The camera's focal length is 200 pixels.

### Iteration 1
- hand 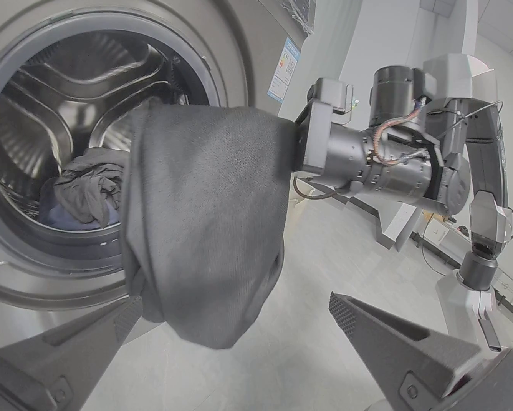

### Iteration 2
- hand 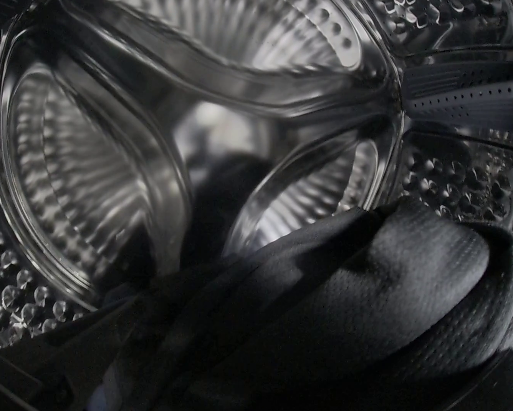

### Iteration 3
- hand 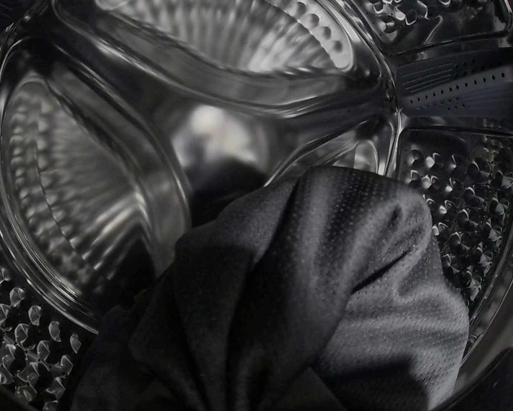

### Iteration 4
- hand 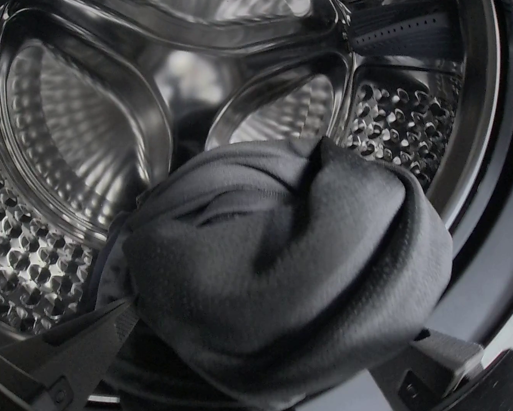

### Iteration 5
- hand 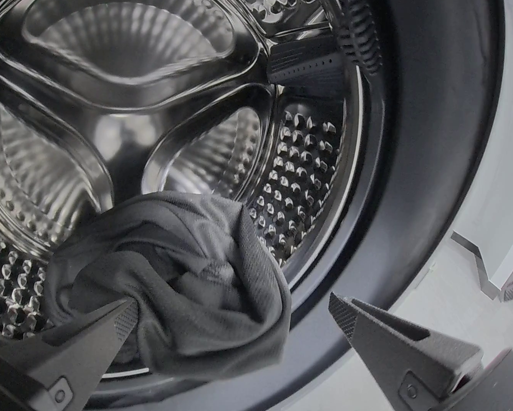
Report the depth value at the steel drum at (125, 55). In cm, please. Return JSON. {"answer_cm": 16.9}
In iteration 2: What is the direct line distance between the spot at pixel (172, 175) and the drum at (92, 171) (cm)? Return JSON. {"answer_cm": 8.2}
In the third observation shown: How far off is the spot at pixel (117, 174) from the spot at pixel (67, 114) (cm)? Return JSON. {"answer_cm": 7.5}
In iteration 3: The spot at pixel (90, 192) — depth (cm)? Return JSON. {"answer_cm": 14.3}
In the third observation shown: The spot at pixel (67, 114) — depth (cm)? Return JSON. {"answer_cm": 11.7}
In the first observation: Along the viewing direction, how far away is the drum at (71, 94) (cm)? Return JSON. {"answer_cm": 25.7}
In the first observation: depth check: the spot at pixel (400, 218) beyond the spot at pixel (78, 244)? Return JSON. {"answer": true}
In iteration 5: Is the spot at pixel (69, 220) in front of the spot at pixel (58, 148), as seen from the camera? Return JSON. {"answer": false}
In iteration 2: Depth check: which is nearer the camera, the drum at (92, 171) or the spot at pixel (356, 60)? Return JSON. {"answer": "drum at (92, 171)"}
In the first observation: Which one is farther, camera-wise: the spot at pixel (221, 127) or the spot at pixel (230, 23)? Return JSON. {"answer": "spot at pixel (230, 23)"}
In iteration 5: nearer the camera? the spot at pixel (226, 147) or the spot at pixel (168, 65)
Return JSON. {"answer": "spot at pixel (168, 65)"}
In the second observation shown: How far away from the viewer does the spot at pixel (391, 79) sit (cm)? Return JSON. {"answer_cm": 20.1}
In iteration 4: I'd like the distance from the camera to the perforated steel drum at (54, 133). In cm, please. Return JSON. {"answer_cm": 14.8}
